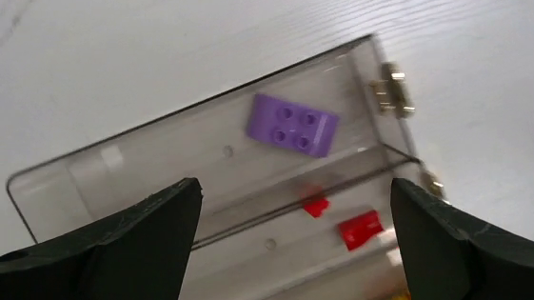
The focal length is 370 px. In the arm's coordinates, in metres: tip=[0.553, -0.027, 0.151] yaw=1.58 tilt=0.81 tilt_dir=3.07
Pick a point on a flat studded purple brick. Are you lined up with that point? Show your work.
Flat studded purple brick: at (292, 124)
Spot straight below the gripper: (286, 152)
Gap right in the image: about 0.003 m
Gap up in the image: about 0.022 m
Image right, in the arm's axes = (cos(yaw), sin(yaw)) = (cos(1.58), sin(1.58)) = (-0.009, 1.000)
Image up, in the arm's axes = (-sin(yaw), cos(yaw)) = (-1.000, -0.009)
Move = gap right * image right + gap up * image up = 0.003 * (-0.009, 1.000) + 0.022 * (-1.000, -0.009) = (-0.022, 0.003) m
Target = tip + move = (0.553, -0.027) + (-0.022, 0.003) = (0.531, -0.024) m
Length of the move = sqrt((-0.022)^2 + 0.003^2) = 0.022 m
Lined up (within 0.02 m)? 0.022 >= 0.02, so no
